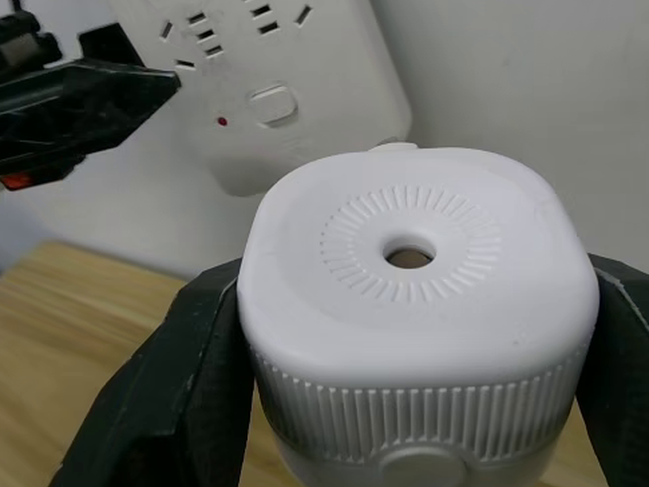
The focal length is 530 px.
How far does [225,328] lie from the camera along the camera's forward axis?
0.076m

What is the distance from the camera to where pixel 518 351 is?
6.6 centimetres

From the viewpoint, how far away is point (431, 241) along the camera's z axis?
8.7 cm

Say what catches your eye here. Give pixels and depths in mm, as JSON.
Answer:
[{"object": "mosquito repellent heater", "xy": [415, 315], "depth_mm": 72}]

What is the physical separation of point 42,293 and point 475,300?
0.640 m

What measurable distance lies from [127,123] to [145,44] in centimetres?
3.6

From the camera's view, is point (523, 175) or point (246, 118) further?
point (246, 118)

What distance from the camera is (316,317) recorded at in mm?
73

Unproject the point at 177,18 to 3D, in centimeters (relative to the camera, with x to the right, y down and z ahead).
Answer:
(-5.3, -8.1, 18.5)

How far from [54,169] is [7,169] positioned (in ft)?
0.049

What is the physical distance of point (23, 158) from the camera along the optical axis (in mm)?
188

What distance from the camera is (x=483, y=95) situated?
20.1 cm

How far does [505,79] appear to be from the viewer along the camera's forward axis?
19.3 centimetres

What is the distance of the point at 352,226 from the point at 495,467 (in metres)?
0.043

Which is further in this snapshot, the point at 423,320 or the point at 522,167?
the point at 522,167

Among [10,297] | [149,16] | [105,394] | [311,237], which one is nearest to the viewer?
[105,394]

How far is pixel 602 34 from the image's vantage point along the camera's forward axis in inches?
6.46

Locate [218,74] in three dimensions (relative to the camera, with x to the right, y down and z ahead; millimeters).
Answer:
(-40, -64, 197)
